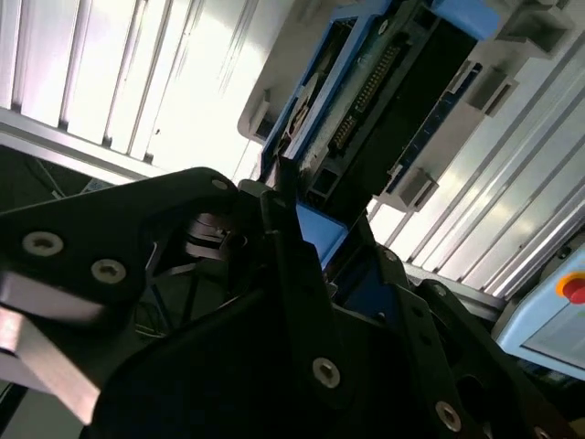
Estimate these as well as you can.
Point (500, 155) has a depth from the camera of 38cm.
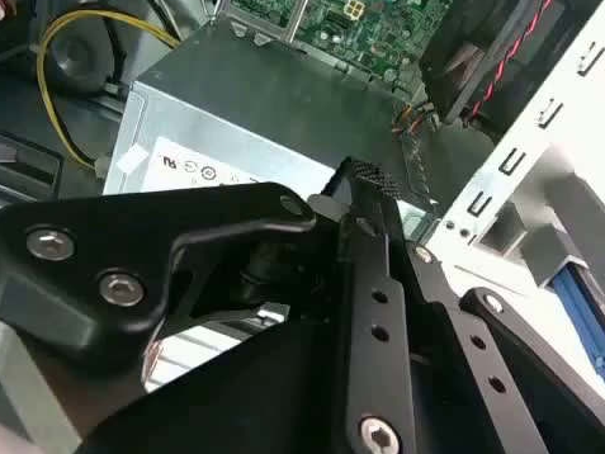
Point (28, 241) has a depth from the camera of 7cm.
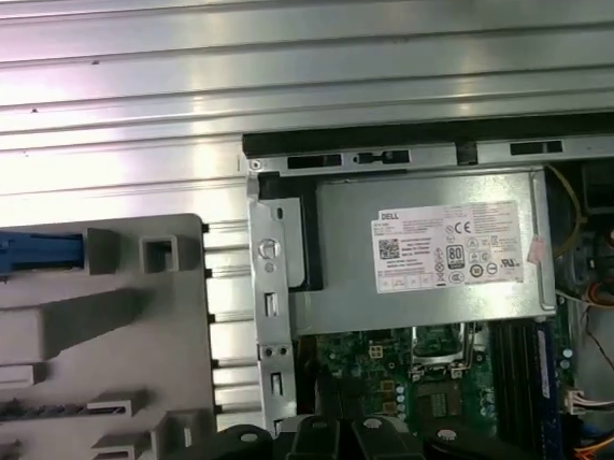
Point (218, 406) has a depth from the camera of 37cm.
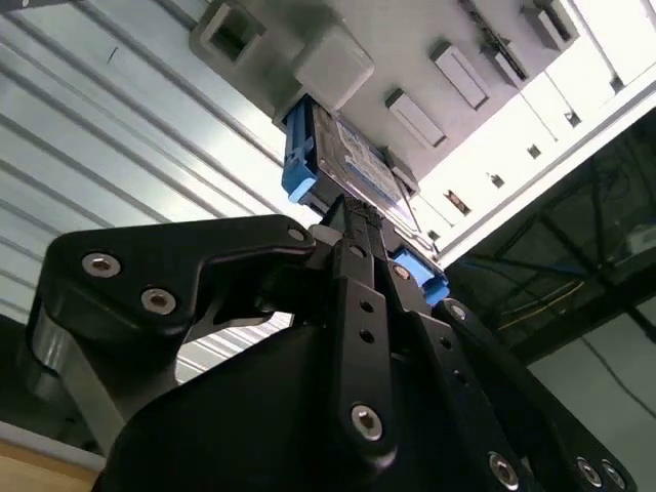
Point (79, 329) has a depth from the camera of 7cm.
